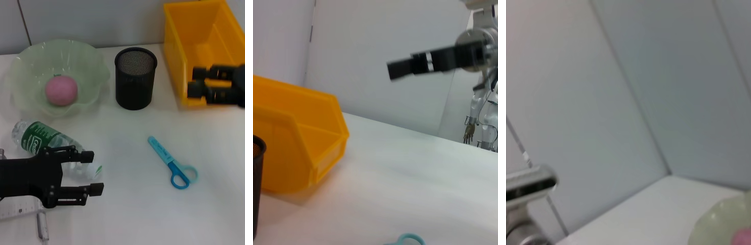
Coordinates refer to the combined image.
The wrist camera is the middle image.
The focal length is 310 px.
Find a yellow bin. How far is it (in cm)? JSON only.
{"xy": [297, 138], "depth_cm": 38.3}
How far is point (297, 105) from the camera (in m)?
0.509
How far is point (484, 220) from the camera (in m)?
0.476
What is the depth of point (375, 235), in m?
0.385
